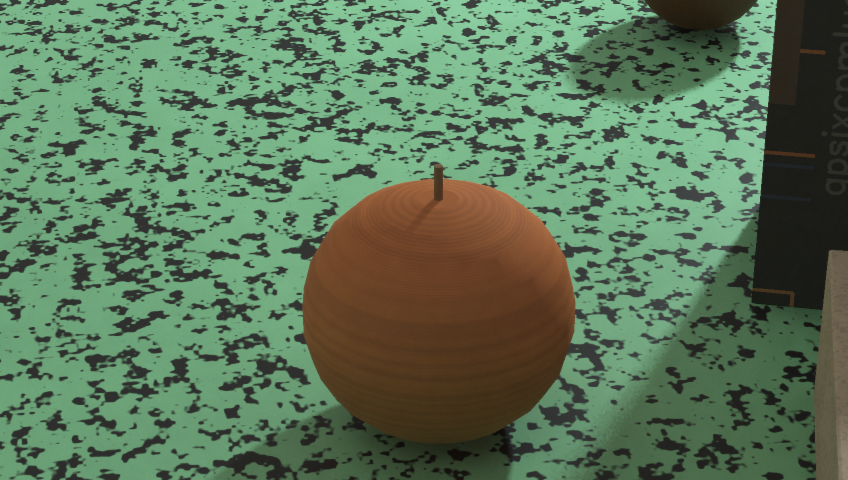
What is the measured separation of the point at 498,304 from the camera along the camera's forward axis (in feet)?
1.779

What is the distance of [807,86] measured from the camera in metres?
0.609

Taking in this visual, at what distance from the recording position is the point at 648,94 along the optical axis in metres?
0.787

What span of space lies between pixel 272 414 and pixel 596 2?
0.335 meters

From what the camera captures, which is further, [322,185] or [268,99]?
[268,99]

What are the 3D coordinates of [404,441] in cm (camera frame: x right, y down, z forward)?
(-0.6, 5.8, 58.3)

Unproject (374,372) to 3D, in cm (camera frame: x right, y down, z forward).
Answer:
(-1.3, 3.6, 54.7)

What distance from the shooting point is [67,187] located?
2.368 ft

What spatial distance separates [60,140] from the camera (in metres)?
0.755

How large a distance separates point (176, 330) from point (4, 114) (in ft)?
0.585

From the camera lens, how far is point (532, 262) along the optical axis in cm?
55.2

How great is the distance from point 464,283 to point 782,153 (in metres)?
0.133

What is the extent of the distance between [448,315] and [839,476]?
0.114m

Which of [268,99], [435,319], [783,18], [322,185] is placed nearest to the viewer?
[435,319]

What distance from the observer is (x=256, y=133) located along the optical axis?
759 mm

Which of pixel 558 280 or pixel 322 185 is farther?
pixel 322 185

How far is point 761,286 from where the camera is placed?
644 millimetres

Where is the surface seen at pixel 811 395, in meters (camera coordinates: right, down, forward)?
(0.115, 0.046, 0.602)

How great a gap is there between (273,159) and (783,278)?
7.87 inches

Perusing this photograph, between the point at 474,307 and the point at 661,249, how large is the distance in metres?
0.156

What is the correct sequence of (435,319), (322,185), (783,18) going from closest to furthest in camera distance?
1. (435,319)
2. (783,18)
3. (322,185)

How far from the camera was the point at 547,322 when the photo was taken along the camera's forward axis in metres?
0.552
